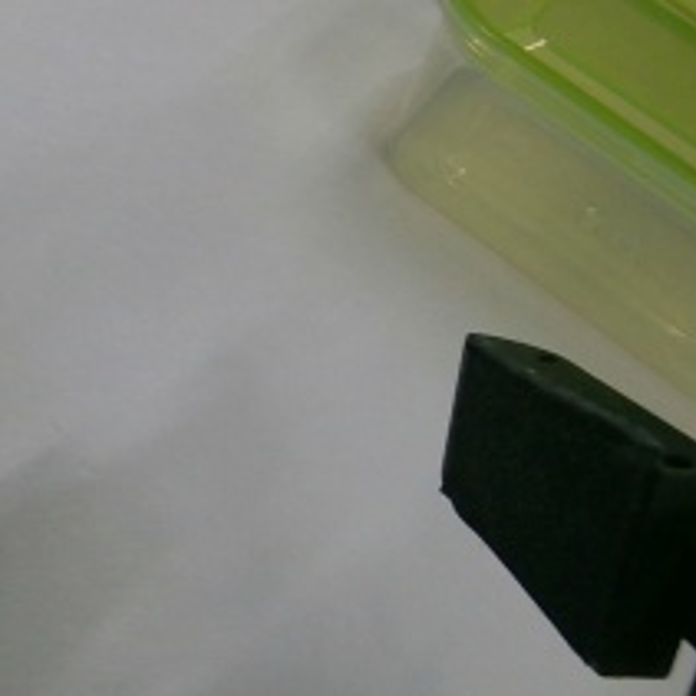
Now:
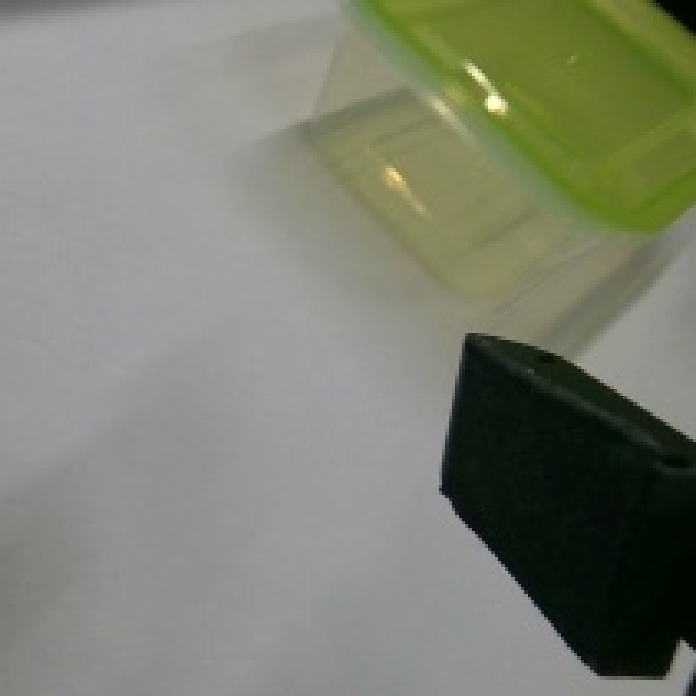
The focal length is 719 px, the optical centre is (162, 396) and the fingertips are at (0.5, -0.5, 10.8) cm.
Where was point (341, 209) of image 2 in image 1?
[422, 218]
